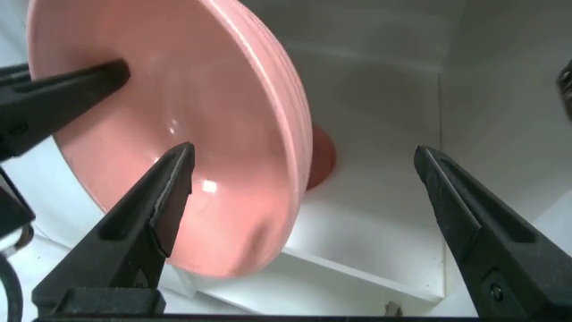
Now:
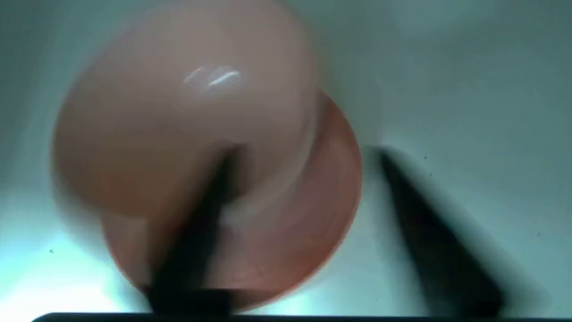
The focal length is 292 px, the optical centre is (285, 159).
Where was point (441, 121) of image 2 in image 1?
[374, 146]
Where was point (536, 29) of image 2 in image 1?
[422, 118]
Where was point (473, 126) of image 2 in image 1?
[388, 150]
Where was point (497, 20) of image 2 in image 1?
[406, 112]
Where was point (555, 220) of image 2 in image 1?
[414, 185]
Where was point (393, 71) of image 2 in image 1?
[357, 125]
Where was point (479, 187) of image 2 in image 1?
[386, 171]
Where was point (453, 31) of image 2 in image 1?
[386, 114]
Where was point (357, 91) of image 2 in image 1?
[339, 131]
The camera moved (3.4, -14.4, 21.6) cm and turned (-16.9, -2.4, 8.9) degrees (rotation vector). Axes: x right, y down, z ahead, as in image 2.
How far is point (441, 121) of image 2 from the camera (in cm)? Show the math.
In image 1: (374, 146)
Lens distortion: small
With the camera's turn undone = (374, 146) rotated by (16.9, 2.4, -8.9) degrees = (384, 39)
Parallax in y = 39 − 121 = -82 px
Pixels from centre = 39 − 159 = -120 px
Depth = (focal length × move down − pixels from centre × move ahead) ÷ parallax = (292 × (-14.4) − (-120) × 21.6) ÷ (-82) = (-4204.8 − (-2592)) ÷ (-82) = -1612.8 ÷ (-82) = 19.7 cm
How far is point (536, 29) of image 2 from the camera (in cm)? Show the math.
In image 1: (422, 118)
Lens distortion: small
With the camera's turn undone = (422, 118) rotated by (16.9, 2.4, -8.9) degrees = (436, -4)
Parallax in x = 436 − 536 = -100 px
Pixels from centre = 436 − 285 = 151 px
Depth = (focal length × move right − pixels from centre × move ahead) ÷ parallax = (292 × 3.4 − 151 × 21.6) ÷ (-100) = (992.8 − 3261.6) ÷ (-100) = -2268.8 ÷ (-100) = 22.7 cm
